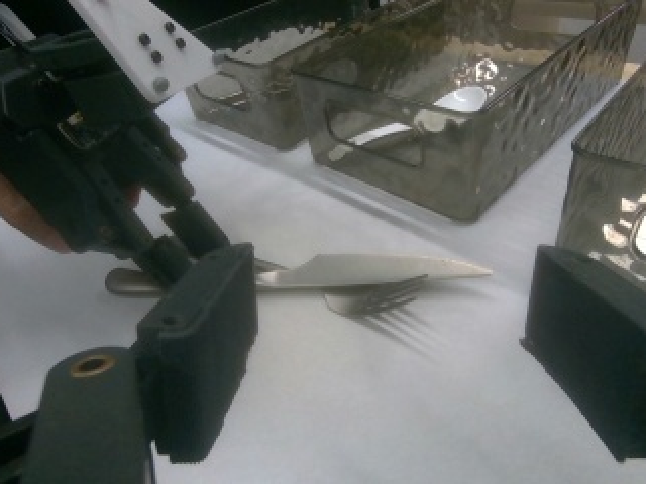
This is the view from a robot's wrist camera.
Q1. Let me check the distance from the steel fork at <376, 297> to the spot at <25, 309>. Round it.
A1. Approximately 0.22 metres

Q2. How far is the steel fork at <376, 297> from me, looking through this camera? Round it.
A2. Approximately 0.24 metres

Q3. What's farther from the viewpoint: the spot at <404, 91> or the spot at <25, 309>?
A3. The spot at <404, 91>

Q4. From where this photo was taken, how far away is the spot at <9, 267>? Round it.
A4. Approximately 0.32 metres

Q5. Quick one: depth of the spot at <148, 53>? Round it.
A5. Approximately 0.18 metres

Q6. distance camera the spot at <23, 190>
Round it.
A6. Approximately 0.19 metres

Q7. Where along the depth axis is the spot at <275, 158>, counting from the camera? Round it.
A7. Approximately 0.38 metres

